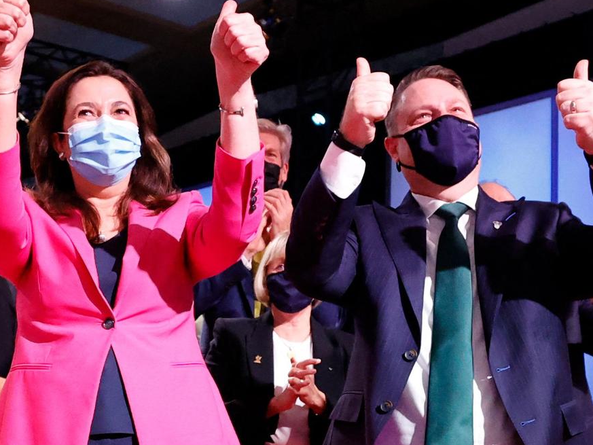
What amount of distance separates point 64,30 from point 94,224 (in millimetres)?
8165

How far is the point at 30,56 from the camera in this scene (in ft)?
33.6

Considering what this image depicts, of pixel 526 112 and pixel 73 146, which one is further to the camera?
pixel 526 112

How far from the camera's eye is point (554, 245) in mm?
1918

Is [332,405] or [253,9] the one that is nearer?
[332,405]

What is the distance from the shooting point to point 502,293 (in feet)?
6.10

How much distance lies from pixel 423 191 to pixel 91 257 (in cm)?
76

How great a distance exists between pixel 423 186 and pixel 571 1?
531 centimetres

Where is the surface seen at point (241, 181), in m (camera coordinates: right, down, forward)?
(-0.11, -0.08, 1.79)

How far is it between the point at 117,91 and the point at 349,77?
669 cm

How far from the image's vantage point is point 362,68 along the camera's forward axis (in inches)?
73.3

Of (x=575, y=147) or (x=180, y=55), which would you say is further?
(x=180, y=55)

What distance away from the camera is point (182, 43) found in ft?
31.0

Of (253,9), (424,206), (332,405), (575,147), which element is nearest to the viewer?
(424,206)

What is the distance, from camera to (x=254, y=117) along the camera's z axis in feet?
6.01

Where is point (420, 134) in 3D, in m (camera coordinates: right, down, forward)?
(0.27, -0.19, 1.97)

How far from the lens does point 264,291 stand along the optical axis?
3.41m

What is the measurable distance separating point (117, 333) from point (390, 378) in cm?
55

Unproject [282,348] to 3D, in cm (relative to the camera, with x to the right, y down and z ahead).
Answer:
(-5, 46, 325)

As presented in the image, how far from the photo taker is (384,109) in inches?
68.1

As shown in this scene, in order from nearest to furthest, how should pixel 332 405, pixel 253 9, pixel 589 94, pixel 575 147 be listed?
pixel 589 94, pixel 332 405, pixel 575 147, pixel 253 9

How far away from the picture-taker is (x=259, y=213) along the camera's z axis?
6.07 ft

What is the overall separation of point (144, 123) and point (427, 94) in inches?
26.2
